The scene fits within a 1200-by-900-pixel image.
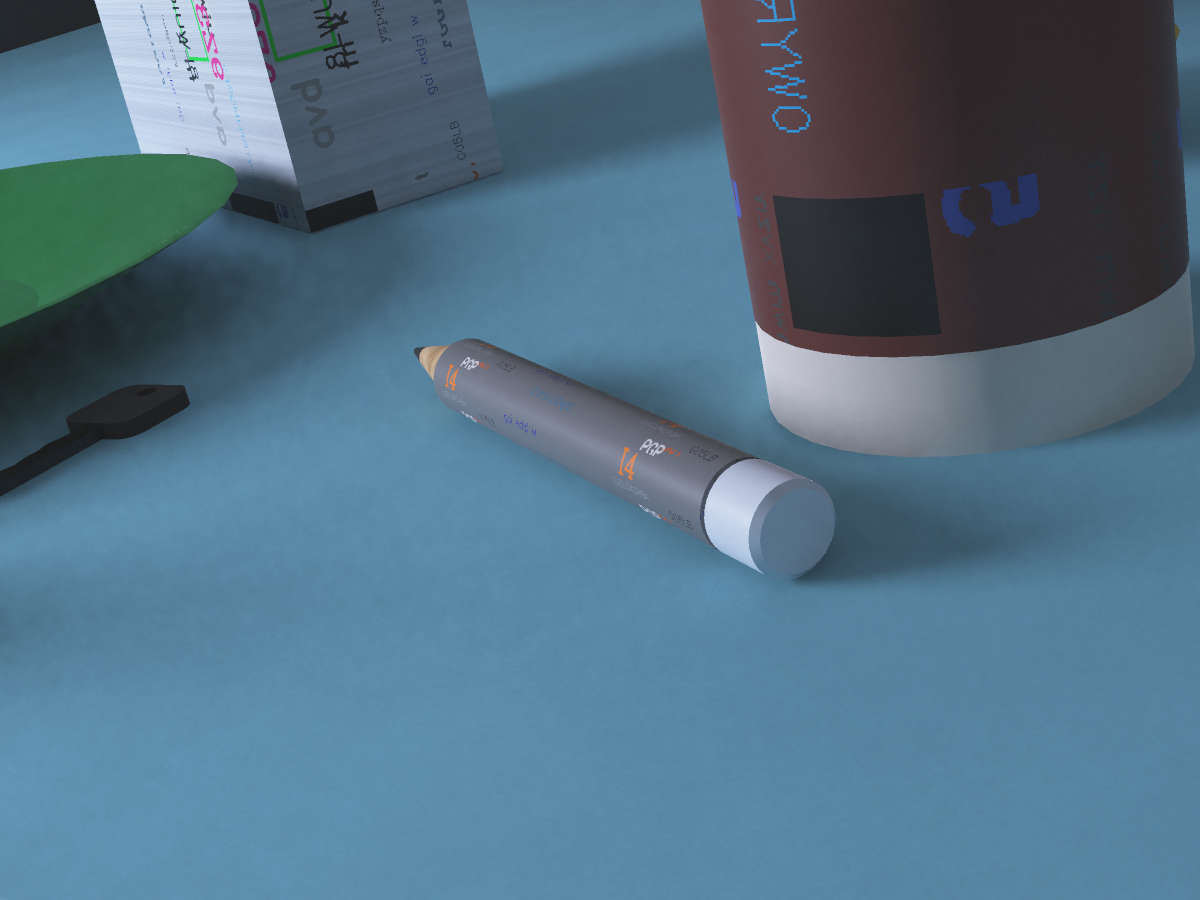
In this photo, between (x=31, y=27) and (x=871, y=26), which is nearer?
(x=871, y=26)

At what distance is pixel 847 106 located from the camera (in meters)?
0.21

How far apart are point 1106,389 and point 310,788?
4.68 inches

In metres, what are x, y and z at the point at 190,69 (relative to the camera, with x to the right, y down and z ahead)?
(-0.120, -0.111, 0.472)

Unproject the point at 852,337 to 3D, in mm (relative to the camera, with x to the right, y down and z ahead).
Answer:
(35, -16, 223)

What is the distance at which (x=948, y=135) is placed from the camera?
0.674 ft

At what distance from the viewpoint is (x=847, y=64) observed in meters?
0.21

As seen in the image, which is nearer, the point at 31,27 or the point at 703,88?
the point at 703,88

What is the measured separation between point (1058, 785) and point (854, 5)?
0.10 metres

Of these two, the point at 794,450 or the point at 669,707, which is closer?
the point at 669,707

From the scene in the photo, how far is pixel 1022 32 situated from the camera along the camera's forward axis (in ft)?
0.66

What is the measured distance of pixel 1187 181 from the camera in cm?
32.2

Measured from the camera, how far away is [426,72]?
44.3 cm

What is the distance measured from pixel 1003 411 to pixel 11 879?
136 mm

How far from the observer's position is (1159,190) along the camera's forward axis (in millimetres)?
218

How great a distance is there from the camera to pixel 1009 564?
0.19m

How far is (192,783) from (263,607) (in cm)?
4.3
